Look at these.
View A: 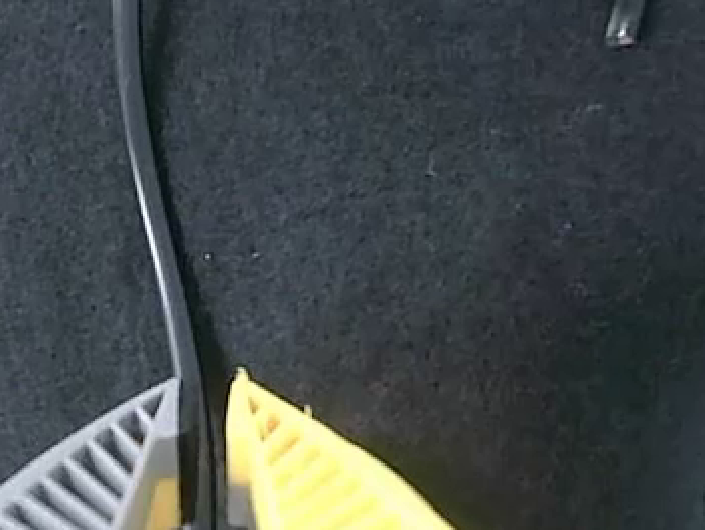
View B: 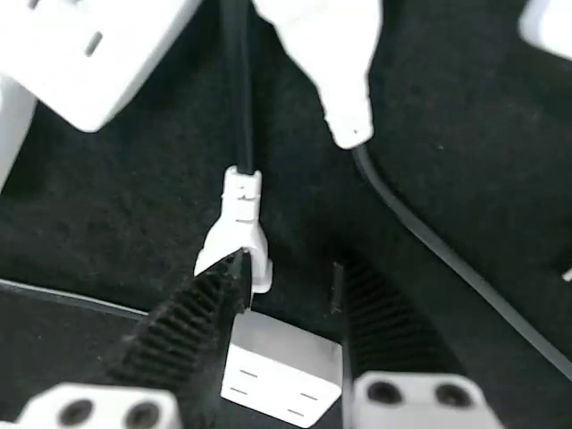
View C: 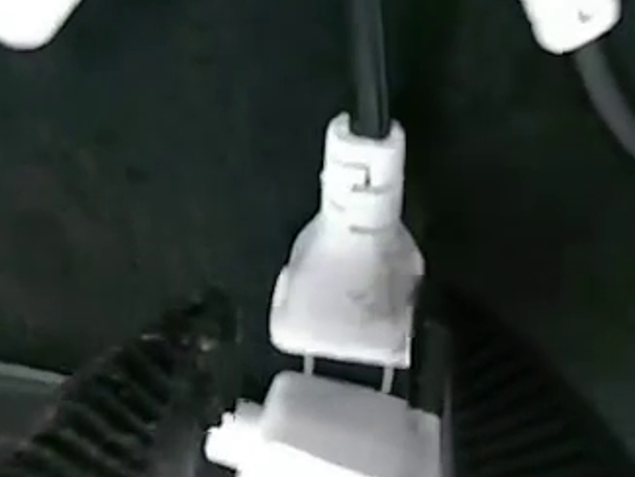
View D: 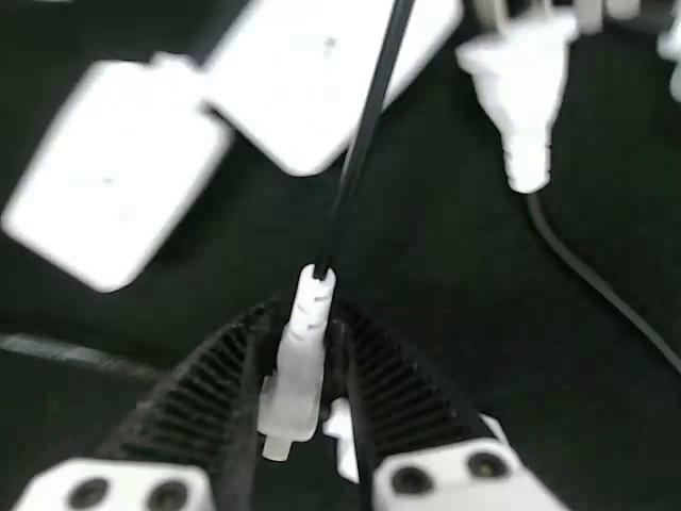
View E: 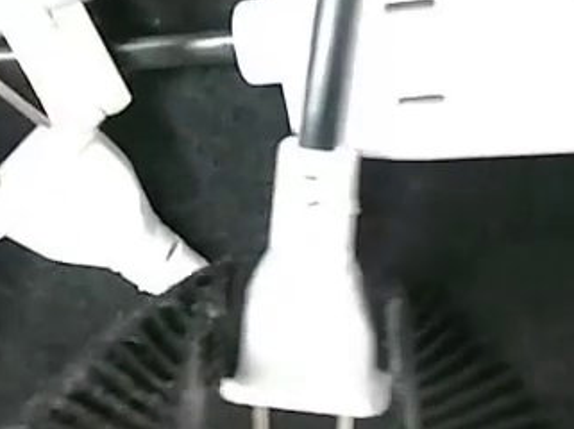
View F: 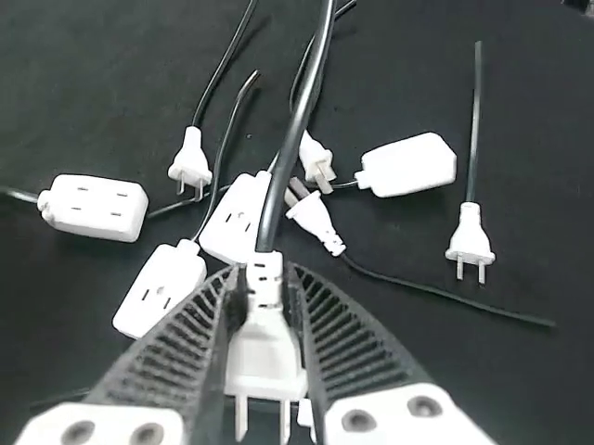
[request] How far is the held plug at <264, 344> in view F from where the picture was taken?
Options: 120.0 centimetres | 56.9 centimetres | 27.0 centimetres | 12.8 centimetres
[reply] 12.8 centimetres
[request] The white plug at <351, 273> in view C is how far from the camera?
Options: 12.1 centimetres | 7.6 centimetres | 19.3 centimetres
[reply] 12.1 centimetres
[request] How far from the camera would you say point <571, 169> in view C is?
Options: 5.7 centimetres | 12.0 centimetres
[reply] 12.0 centimetres
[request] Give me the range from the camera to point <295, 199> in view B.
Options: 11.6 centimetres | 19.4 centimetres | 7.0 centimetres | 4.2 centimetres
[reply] 11.6 centimetres
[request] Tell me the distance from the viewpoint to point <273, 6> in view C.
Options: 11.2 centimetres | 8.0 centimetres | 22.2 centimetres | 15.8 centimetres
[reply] 11.2 centimetres
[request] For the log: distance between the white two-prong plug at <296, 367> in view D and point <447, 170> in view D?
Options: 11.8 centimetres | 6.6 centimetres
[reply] 6.6 centimetres
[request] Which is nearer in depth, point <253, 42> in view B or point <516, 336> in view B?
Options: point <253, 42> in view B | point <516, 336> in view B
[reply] point <253, 42> in view B
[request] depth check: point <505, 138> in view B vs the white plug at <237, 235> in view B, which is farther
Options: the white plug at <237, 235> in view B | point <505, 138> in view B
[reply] the white plug at <237, 235> in view B
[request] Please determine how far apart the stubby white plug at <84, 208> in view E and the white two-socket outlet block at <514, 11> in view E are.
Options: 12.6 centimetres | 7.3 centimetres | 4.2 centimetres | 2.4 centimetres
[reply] 7.3 centimetres
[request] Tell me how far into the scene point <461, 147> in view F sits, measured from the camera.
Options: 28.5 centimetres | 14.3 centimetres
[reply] 28.5 centimetres
